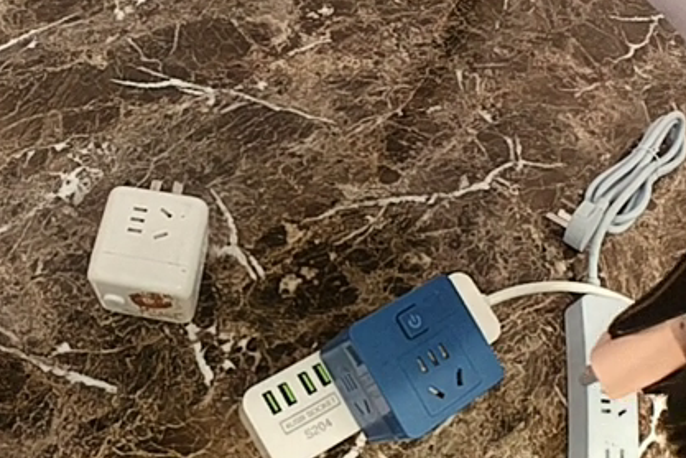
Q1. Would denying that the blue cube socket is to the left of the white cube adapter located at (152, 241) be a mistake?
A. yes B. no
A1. B. no

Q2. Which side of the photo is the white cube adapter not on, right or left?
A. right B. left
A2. A. right

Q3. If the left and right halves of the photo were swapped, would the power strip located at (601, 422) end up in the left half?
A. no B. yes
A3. B. yes

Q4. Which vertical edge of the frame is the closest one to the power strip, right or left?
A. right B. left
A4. A. right

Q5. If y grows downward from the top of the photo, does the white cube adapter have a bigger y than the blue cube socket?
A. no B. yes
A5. A. no

